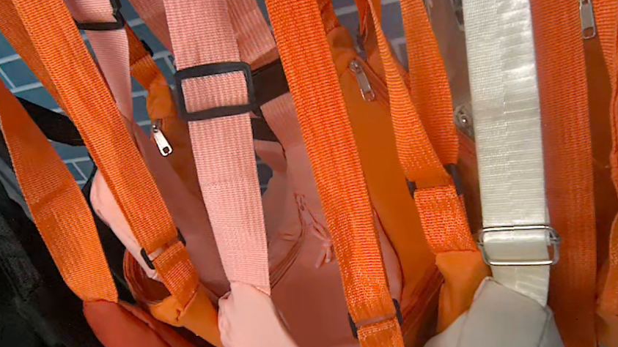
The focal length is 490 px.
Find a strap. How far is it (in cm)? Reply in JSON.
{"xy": [519, 238], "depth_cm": 25.9}
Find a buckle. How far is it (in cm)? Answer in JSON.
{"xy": [230, 67], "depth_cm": 29.7}
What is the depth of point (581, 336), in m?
0.29
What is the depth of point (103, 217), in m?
0.38
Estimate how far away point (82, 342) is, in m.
0.49
